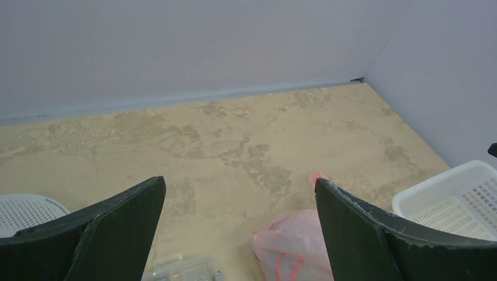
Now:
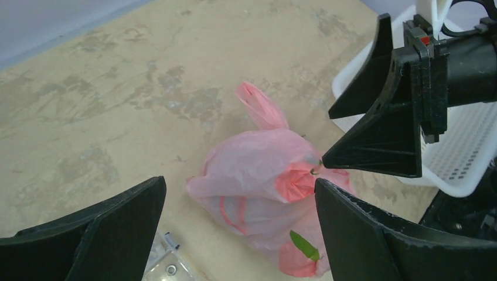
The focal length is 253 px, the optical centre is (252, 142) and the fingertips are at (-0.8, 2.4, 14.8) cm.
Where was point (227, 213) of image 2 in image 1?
[281, 272]
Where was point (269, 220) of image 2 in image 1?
out of view
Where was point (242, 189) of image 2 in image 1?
[307, 250]
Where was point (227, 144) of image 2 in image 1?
[297, 214]
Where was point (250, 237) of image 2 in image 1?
out of view
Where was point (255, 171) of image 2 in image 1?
[321, 240]
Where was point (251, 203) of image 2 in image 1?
[305, 269]
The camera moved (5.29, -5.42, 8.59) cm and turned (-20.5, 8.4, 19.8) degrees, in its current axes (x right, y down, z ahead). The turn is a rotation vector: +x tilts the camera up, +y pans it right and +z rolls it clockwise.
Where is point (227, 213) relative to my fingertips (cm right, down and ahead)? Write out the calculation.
Match in image 1: (281, 272)
Lens distortion: small
With the camera's turn undone = (281, 272) rotated by (20.5, -8.4, -19.8) degrees = (266, 163)
Disparity in y = 163 - 213 = -50 px
Pixels from centre = 163 - 142 = 21 px
Depth = (focal length * move down - pixels from centre * move ahead) / disparity = (253 * (-5.42) - 21 * 8.59) / (-50) = (-1371.26 - 180.39) / (-50) = -1551.65 / (-50) = 31.0 cm
Right of the camera = (x - centre x) * depth / focal length = (227 - 252) * 31.0 / 253 = -3.1 cm
Down from the camera = (y - centre y) * depth / focal length = (213 - 142) * 31.0 / 253 = 8.7 cm
Offset = (right, down, depth) - fingertips = (-3.1, 8.7, 31.0) - (-0.8, 2.4, 14.8) = (-2.3, 6.3, 16.2) cm
Between the fingers? no
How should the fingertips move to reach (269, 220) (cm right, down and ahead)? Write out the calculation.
Match in image 1: out of view, so can't triangulate
Depth ≈ 28.6 cm
Right of the camera = (x - centre x) * depth / focal length = (269 - 252) * 28.6 / 253 = 1.9 cm
Down from the camera = (y - centre y) * depth / focal length = (220 - 142) * 28.6 / 253 = 8.8 cm
Offset = (right, down, depth) - fingertips = (1.9, 8.8, 28.6) - (-0.8, 2.4, 14.8) = (2.7, 6.4, 13.8) cm
Between the fingers? no
